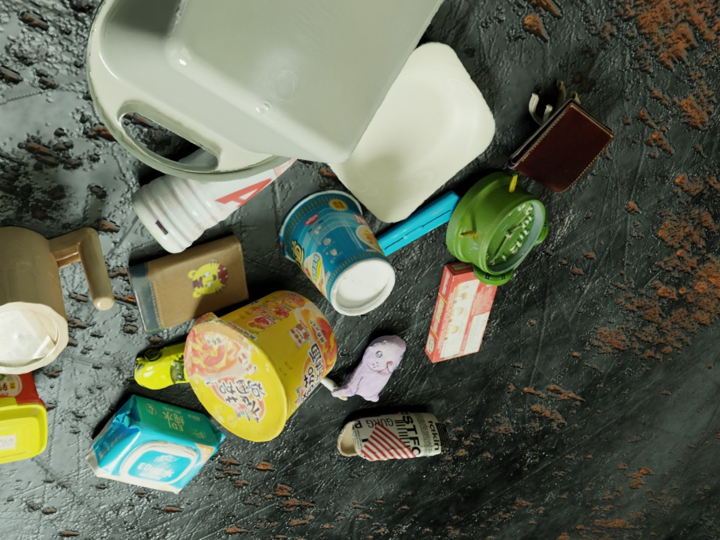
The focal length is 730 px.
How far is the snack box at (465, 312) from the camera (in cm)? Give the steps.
Edges: (464, 262), (439, 362)
Real size ≈ 13.5 cm
Size in the image = √((464 − 439)² + (362 − 262)²) = 103 px
Distance = focal length × real size / size in the image = 730 × 13.5 / 103 = 95.7 cm
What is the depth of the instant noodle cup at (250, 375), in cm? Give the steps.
Edges: (305, 297), (211, 415)
Real size ≈ 15.9 cm
Size in the image = √((305 − 211)² + (415 − 297)²) = 151 px
Distance = focal length × real size / size in the image = 730 × 15.9 / 151 = 76.9 cm
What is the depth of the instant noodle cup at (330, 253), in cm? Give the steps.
Edges: (305, 197), (365, 313)
Real size ≈ 13.5 cm
Size in the image = √((365 − 305)² + (313 − 197)²) = 131 px
Distance = focal length × real size / size in the image = 730 × 13.5 / 131 = 75.2 cm
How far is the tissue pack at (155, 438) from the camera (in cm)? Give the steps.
Edges: (100, 431), (206, 461)
Real size ≈ 12.6 cm
Size in the image = √((206 − 100)² + (461 − 431)²) = 110 px
Distance = focal length × real size / size in the image = 730 × 12.6 / 110 = 83.6 cm
